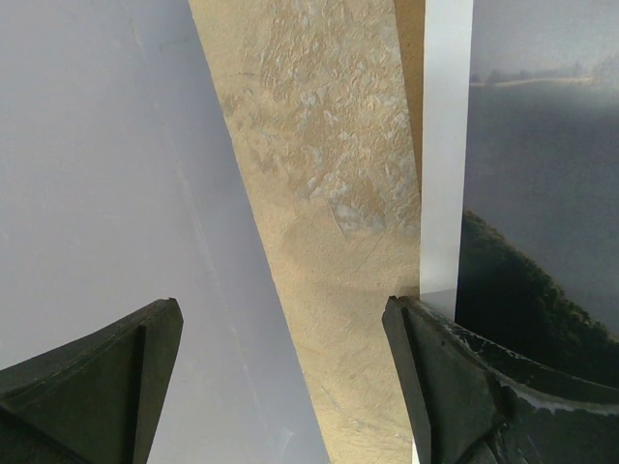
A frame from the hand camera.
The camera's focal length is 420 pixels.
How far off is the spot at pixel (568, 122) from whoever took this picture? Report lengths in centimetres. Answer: 9.5 centimetres.
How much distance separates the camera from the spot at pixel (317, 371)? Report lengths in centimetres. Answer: 20.2 centimetres.
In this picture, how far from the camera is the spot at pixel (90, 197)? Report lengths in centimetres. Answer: 18.4 centimetres.
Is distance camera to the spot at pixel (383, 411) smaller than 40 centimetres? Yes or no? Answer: Yes.
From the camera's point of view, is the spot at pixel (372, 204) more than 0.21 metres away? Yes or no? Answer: No.
